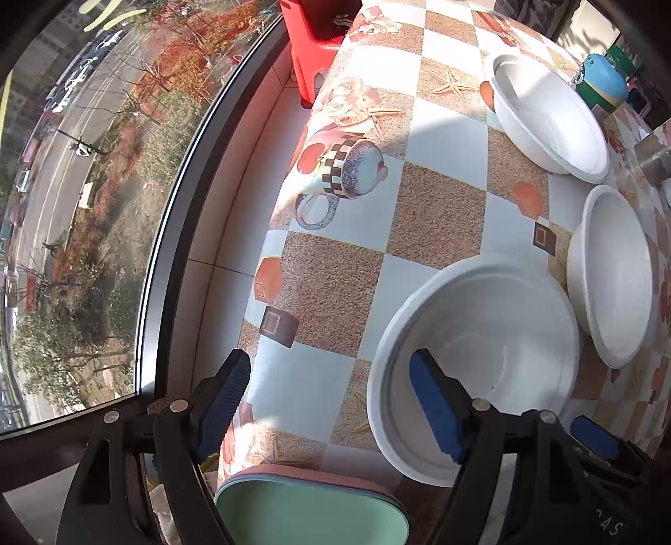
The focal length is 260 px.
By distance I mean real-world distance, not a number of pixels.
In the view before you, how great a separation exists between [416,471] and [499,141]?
213mm

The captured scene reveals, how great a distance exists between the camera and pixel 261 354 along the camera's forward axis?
147 millimetres

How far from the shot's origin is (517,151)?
0.434 ft

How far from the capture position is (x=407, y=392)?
0.123m

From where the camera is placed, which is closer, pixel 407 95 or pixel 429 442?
pixel 429 442

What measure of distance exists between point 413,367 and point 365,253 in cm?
6.7

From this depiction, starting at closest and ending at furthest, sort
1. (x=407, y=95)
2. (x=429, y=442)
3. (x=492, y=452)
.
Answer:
(x=492, y=452)
(x=429, y=442)
(x=407, y=95)

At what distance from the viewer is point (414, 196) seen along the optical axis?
0.461 feet

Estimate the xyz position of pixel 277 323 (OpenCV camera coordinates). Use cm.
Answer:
(-3.0, 2.1, 14.7)

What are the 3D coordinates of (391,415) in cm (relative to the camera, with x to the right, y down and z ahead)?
(3.1, 6.4, 11.6)

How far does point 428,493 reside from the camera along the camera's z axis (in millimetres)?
128

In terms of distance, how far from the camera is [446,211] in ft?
0.452

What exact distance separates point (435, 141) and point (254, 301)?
0.503ft

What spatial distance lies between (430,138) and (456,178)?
0.032 meters

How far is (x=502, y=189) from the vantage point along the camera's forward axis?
5.25 inches

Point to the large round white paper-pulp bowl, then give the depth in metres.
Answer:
(478, 361), 0.131 metres

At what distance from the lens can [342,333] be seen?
0.142 metres

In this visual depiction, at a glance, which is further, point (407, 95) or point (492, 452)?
point (407, 95)
